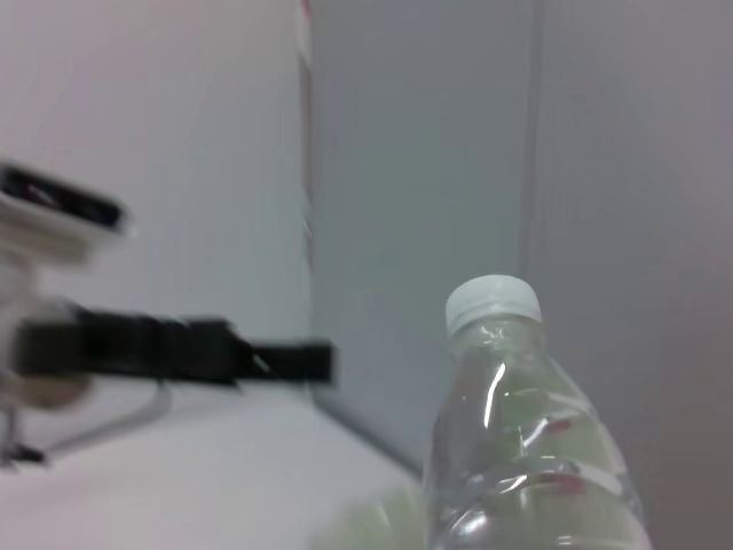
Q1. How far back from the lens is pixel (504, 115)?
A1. ~61.0 centimeters

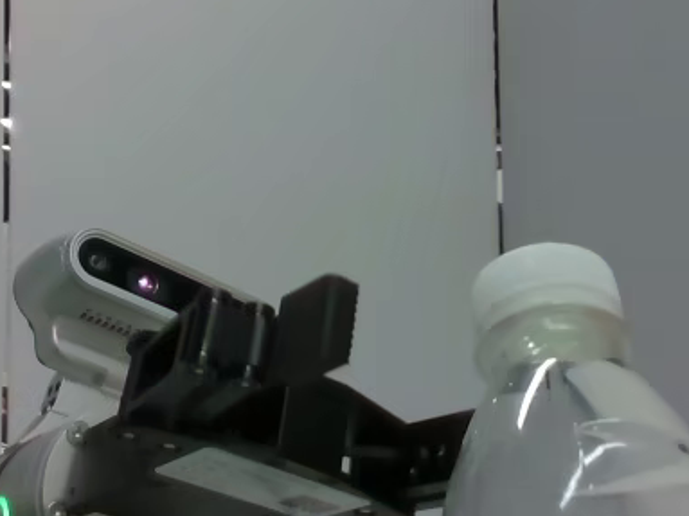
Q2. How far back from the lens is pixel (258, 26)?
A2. ~85.9 centimeters

